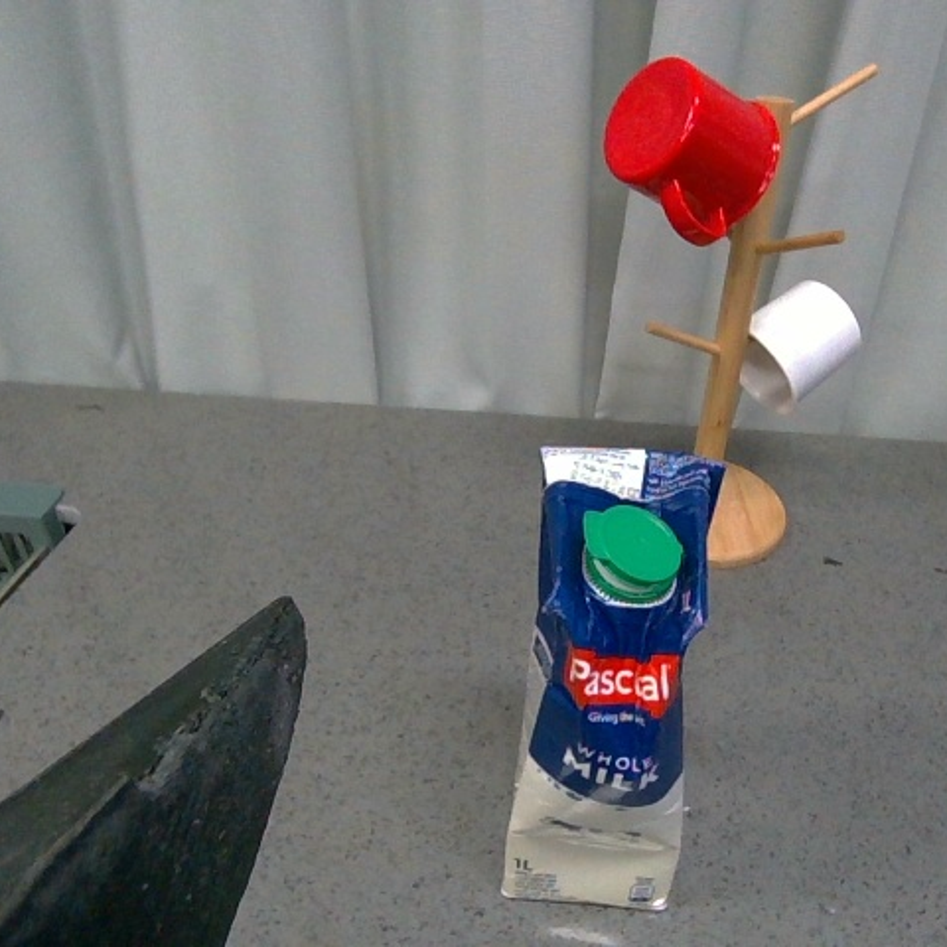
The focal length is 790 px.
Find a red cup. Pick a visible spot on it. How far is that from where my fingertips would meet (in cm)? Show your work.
Where the fingertips would meet: pixel (633, 629), depth ≈ 10.2 cm
Red cup: pixel (687, 143), depth ≈ 38.8 cm
Forward = object depth − fingertip depth = 38.8 − 10.2 = 28.6 cm
Right of the fingertips ≈ 5.6 cm
Down from the fingertips ≈ -18.8 cm
Total distance = √(forward² + right² + down²) = √(28.6² + 5.6² + (-18.8)²) = 34.7 cm
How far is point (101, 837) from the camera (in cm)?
6.2
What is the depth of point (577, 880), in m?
0.337
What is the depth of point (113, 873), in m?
0.064
